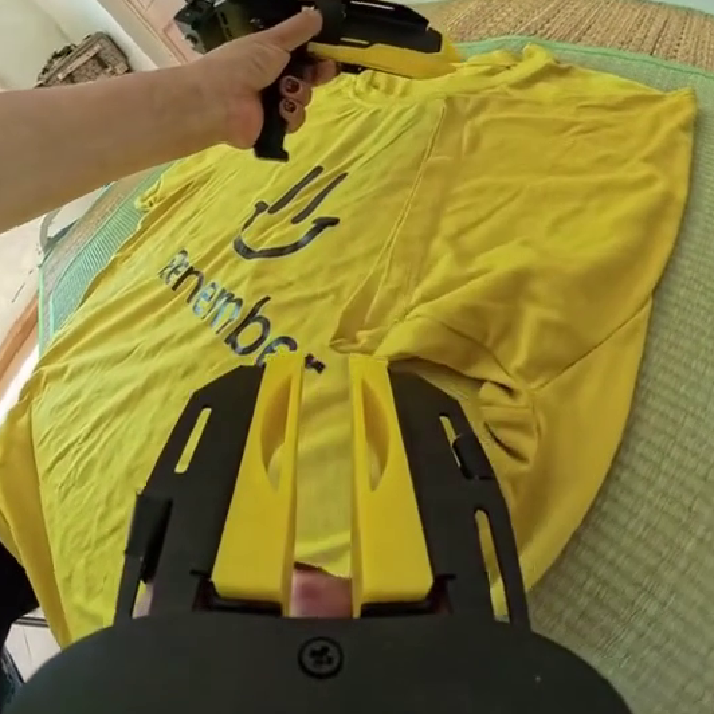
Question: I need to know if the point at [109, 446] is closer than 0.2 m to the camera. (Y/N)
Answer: N

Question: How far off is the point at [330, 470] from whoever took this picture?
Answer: 0.199 m

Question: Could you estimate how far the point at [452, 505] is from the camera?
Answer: 0.074 m

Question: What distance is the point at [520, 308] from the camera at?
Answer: 0.195 m

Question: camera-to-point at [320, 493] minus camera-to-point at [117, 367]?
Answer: -0.151 m

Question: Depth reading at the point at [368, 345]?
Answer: 0.230 m

